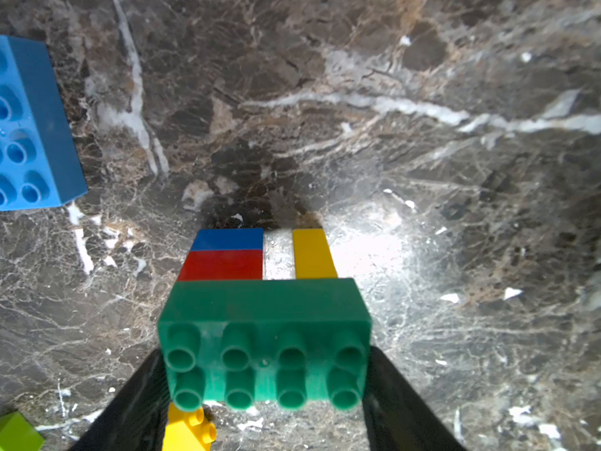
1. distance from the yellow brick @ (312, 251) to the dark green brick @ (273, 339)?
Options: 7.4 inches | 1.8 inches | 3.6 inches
1.8 inches
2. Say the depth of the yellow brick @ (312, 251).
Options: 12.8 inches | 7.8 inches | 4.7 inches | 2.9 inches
4.7 inches
